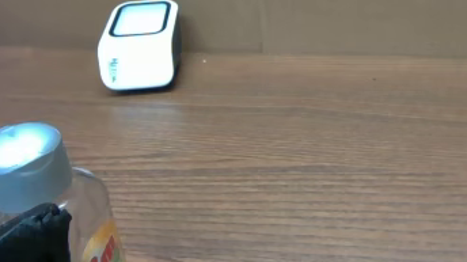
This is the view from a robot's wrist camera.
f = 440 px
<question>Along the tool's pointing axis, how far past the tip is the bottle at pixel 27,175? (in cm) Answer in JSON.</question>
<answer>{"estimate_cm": 6.3}</answer>
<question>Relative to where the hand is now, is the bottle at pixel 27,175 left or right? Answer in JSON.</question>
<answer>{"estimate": "left"}</answer>
